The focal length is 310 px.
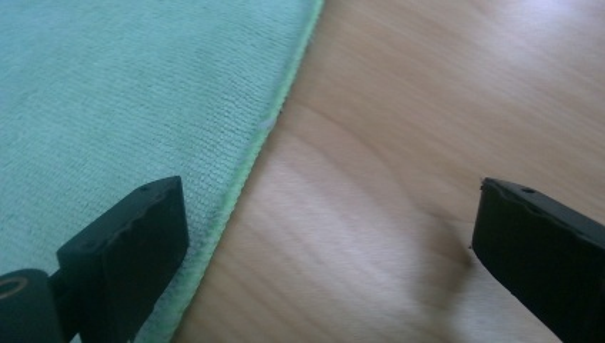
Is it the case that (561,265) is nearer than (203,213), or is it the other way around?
(561,265)

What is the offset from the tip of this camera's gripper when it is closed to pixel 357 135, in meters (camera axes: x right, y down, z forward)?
(0.012, -0.020, 0.005)

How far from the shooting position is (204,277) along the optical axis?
3.72 inches

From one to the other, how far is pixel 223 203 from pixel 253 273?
2.4 centimetres

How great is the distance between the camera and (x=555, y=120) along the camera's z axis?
0.12 metres

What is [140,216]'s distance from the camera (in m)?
0.07

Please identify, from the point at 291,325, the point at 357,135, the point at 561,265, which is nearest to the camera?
the point at 561,265

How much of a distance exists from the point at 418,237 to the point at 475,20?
11.2 centimetres

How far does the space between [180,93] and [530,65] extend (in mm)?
146

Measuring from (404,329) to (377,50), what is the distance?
0.11m

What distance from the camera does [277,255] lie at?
3.87 inches

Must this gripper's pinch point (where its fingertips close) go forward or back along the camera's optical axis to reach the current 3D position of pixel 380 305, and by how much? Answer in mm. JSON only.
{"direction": "back", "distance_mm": 19}

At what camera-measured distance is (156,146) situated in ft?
0.32

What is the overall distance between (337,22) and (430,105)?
0.06 meters

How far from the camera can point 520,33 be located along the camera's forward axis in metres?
0.14

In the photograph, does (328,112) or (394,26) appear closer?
(328,112)

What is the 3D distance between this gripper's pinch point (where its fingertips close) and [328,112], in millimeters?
31

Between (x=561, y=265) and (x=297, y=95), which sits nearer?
(x=561, y=265)

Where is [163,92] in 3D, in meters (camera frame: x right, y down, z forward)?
(-0.046, -0.026, 0.104)

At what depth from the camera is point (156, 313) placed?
0.08m

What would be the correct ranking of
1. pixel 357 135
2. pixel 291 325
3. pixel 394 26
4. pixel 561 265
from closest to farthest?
pixel 561 265 → pixel 291 325 → pixel 357 135 → pixel 394 26

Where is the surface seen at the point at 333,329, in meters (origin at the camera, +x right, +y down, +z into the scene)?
(0.009, 0.046, 0.090)

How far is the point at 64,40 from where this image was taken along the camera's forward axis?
4.45 inches

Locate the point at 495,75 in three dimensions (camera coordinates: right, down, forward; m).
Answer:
(0.083, -0.041, 0.133)

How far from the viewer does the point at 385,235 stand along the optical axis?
4.04 inches

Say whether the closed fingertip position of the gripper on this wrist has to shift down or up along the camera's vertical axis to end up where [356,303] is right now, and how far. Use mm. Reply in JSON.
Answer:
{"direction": "down", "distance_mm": 33}
